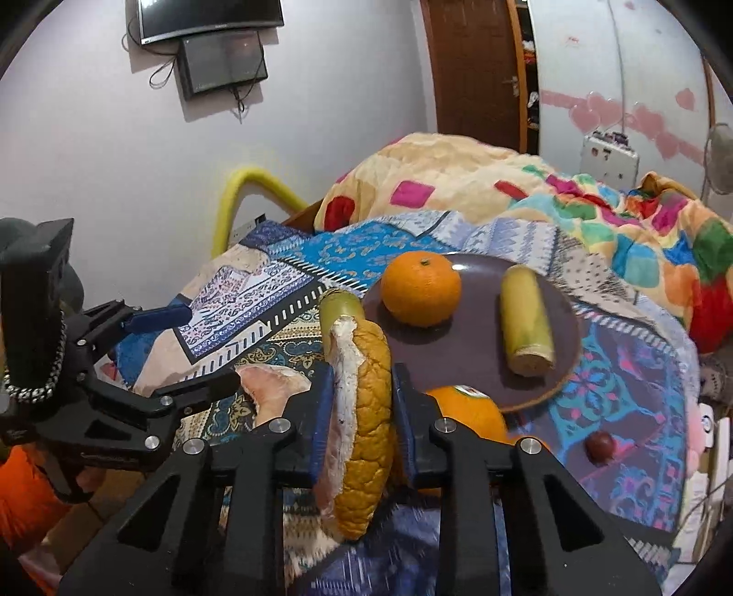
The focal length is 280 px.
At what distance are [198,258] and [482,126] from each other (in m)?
2.49

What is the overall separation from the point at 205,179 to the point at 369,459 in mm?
1279

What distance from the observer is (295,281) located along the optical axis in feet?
1.10

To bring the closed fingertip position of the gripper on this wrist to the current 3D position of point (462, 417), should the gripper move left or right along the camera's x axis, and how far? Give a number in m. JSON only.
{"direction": "right", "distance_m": 0.046}

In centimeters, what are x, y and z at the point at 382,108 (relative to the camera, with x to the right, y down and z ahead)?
(18.6, -146.3, 175.6)

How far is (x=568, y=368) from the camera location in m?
0.16

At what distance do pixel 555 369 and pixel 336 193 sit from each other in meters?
0.70

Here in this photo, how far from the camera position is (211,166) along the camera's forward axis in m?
1.01

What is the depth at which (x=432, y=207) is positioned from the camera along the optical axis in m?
0.54

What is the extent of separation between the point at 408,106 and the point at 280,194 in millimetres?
1572

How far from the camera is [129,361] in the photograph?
1.306 ft

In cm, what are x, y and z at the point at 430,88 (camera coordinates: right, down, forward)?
(69.0, -205.1, 206.1)

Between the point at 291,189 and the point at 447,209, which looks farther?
the point at 291,189

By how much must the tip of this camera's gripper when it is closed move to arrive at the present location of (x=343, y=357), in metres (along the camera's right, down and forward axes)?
(-0.007, -0.015, -0.018)

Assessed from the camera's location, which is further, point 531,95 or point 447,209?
point 531,95

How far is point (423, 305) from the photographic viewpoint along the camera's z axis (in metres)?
0.21

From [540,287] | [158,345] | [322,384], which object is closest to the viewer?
[322,384]

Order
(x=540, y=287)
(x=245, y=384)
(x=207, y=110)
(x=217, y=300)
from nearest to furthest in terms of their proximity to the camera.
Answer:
(x=245, y=384) → (x=540, y=287) → (x=217, y=300) → (x=207, y=110)

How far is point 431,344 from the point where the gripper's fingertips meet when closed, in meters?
0.11

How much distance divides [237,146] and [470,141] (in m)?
0.99

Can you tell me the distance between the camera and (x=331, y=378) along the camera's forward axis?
0.353 ft

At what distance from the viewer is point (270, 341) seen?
0.846 feet

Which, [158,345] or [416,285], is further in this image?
[158,345]

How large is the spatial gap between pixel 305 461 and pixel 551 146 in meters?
2.13

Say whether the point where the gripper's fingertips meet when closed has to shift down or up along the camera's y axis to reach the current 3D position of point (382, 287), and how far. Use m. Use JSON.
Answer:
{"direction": "up", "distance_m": 0.050}

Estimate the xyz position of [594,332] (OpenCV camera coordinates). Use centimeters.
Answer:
(22.6, 2.7, 20.0)

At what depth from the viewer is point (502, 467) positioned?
6.1cm
